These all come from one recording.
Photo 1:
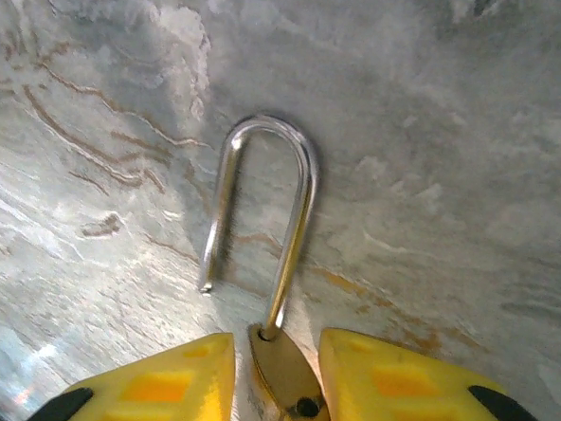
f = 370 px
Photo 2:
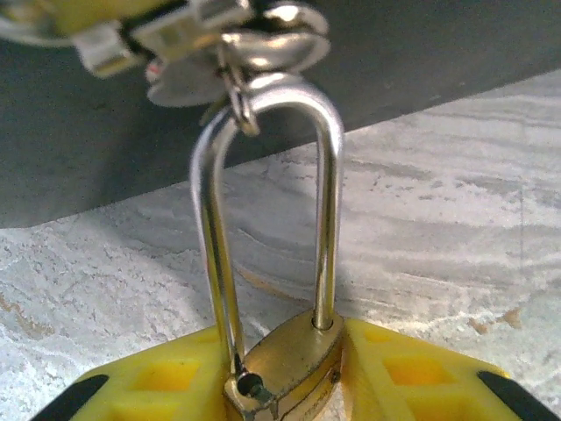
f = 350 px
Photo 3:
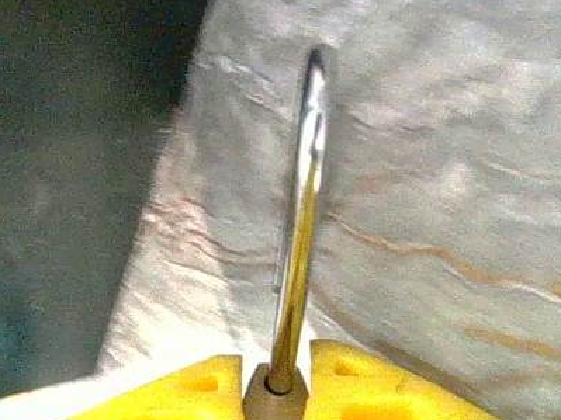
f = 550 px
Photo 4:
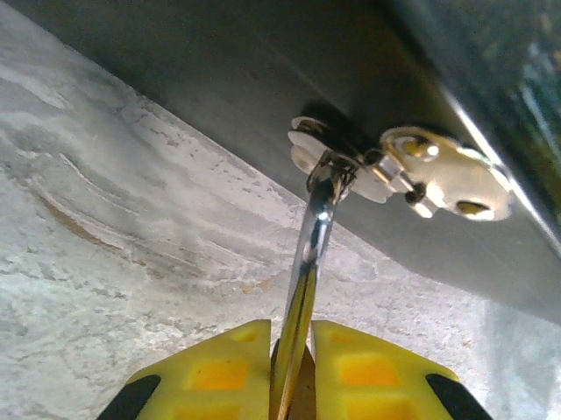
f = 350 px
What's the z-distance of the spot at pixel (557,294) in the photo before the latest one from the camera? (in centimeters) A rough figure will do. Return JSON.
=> {"value_cm": 7}
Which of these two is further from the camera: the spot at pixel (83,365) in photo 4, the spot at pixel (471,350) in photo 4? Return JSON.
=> {"value": "spot at pixel (471,350) in photo 4"}
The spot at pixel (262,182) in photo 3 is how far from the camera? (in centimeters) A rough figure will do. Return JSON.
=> {"value_cm": 12}
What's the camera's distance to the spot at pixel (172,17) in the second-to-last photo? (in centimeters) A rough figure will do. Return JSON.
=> {"value_cm": 13}
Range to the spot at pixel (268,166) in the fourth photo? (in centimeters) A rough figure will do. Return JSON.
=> {"value_cm": 11}
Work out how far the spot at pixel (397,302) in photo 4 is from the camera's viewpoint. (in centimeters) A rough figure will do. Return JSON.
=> {"value_cm": 17}
